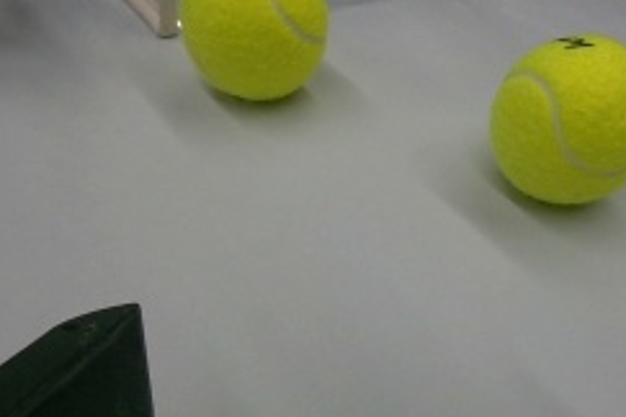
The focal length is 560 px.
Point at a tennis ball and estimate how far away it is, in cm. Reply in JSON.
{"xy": [575, 109], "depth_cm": 19.9}
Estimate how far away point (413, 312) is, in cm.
19.7
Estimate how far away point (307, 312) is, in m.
0.192
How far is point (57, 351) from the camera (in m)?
0.071
